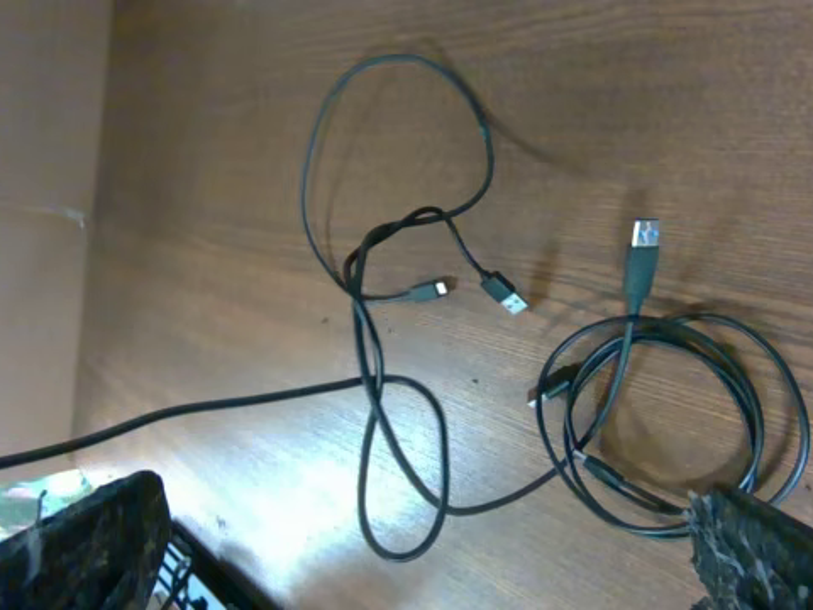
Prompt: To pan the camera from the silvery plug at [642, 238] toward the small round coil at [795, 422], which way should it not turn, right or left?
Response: left

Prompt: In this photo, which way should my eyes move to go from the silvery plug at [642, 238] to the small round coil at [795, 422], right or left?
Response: right

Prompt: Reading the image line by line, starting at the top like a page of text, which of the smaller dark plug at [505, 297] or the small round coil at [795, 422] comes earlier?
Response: the smaller dark plug

